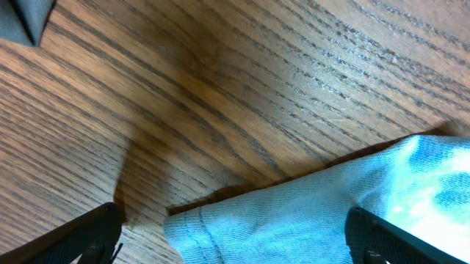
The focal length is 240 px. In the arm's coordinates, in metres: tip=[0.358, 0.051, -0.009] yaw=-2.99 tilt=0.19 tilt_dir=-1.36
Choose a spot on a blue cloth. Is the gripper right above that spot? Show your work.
Blue cloth: at (276, 224)
Spot straight below the gripper: (233, 217)
Offset right in the image ~ 0.016 m
Offset up in the image ~ -0.001 m
Image right, in the arm's axes = (cos(yaw), sin(yaw)) = (cos(-2.99), sin(-2.99)) = (-0.989, -0.151)
Image up, in the arm's axes = (-sin(yaw), cos(yaw)) = (0.151, -0.989)
Move = offset right * image right + offset up * image up = 0.016 * (-0.989, -0.151) + (-0.001) * (0.151, -0.989) = (-0.016, -0.001) m
Target = tip + move = (0.358, 0.051) + (-0.016, -0.001) = (0.342, 0.050) m
Length of the move = sqrt((-0.016)**2 + (-0.001)**2) = 0.016 m
Lined up (within 0.02 m)? 0.016 < 0.02, so yes
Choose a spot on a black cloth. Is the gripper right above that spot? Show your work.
Black cloth: at (23, 13)
Spot straight below the gripper: (233, 217)
Offset right in the image ~ -0.066 m
Offset up in the image ~ 0.073 m
Image right, in the arm's axes = (cos(yaw), sin(yaw)) = (cos(-2.99), sin(-2.99)) = (-0.989, -0.151)
Image up, in the arm's axes = (-sin(yaw), cos(yaw)) = (0.151, -0.989)
Move = offset right * image right + offset up * image up = -0.066 * (-0.989, -0.151) + 0.073 * (0.151, -0.989) = (0.076, -0.062) m
Target = tip + move = (0.358, 0.051) + (0.076, -0.062) = (0.434, -0.011) m
Length of the move = sqrt(0.076**2 + (-0.062)**2) = 0.098 m
Lined up (within 0.02 m)? 0.098 >= 0.02, so no
